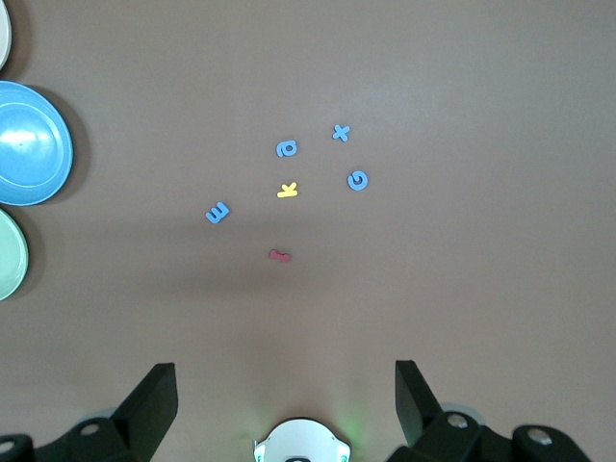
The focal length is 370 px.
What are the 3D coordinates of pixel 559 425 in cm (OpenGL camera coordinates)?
(48.3, -37.4, -71.4)

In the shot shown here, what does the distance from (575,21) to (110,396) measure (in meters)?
1.04

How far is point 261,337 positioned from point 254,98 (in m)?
0.42

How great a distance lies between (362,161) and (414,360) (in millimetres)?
380

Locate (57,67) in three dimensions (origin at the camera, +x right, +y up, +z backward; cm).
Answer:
(-41.0, 26.8, -59.9)

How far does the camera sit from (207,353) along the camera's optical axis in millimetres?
701

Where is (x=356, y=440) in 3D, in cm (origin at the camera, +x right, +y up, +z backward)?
(9.2, -41.1, -73.2)

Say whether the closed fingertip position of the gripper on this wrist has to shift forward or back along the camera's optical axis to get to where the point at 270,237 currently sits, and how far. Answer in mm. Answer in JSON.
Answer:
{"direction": "forward", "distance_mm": 485}

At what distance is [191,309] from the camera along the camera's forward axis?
68.2 centimetres

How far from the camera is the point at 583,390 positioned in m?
0.70

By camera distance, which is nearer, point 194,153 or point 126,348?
point 194,153

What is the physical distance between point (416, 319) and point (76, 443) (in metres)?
0.64

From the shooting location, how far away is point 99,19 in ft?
1.91

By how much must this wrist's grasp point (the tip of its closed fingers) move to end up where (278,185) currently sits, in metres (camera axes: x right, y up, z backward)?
(-0.042, 0.139, -0.466)

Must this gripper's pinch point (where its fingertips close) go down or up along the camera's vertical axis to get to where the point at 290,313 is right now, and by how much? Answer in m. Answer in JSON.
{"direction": "down", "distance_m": 0.087}

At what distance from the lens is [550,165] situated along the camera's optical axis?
61.0 cm

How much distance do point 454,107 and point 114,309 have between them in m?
0.69

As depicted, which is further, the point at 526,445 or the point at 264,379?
the point at 264,379

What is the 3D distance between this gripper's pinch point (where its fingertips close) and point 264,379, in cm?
59.3

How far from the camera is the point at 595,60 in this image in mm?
574

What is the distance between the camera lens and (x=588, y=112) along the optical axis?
59.1 centimetres

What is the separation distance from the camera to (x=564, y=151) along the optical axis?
60.5 cm

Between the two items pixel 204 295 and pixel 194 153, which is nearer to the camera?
pixel 194 153

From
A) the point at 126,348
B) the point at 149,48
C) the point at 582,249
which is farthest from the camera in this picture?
the point at 126,348

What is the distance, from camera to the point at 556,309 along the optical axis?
66.4 cm

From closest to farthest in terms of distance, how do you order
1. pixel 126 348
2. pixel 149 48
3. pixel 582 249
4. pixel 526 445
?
1. pixel 526 445
2. pixel 149 48
3. pixel 582 249
4. pixel 126 348

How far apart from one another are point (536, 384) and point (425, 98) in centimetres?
56.7
